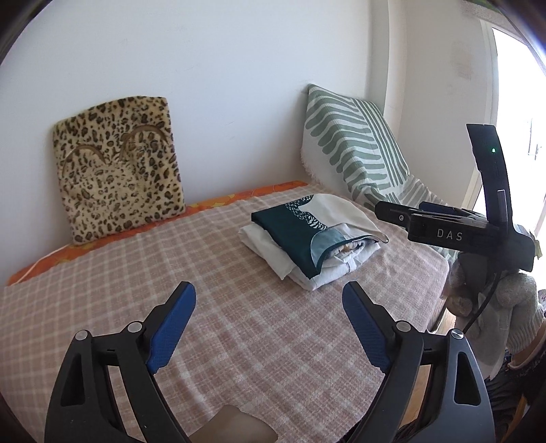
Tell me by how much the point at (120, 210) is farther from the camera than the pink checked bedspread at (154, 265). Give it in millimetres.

77 millimetres

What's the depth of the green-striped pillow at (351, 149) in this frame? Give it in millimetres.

705 millimetres

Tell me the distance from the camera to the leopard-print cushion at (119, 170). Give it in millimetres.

435 millimetres

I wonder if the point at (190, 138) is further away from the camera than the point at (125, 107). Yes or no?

yes

